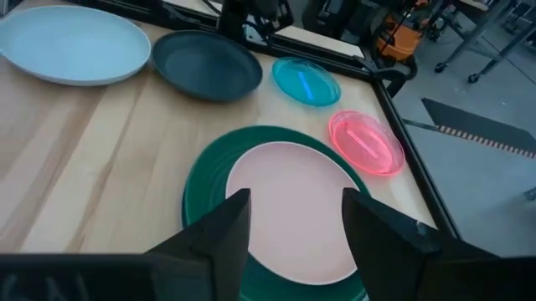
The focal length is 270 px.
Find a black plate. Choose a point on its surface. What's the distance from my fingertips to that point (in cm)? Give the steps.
Where the fingertips would meet: pixel (296, 199), depth ≈ 10.9 cm
Black plate: pixel (207, 65), depth ≈ 49.7 cm
Forward = object depth - fingertip depth = 49.7 - 10.9 = 38.8 cm
Right of the fingertips ≈ -12.5 cm
Down from the fingertips ≈ -17.9 cm
Distance = sqrt(forward^2 + right^2 + down^2) = sqrt(38.8^2 + (-12.5)^2 + (-17.9)^2) = 44.5 cm
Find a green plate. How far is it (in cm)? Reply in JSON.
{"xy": [265, 287], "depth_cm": 27.0}
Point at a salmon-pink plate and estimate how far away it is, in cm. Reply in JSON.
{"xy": [296, 181], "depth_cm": 38.4}
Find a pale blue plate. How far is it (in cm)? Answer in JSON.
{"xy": [75, 45], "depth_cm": 42.7}
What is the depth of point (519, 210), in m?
2.110
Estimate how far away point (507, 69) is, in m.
4.407
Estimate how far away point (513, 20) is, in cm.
480.3
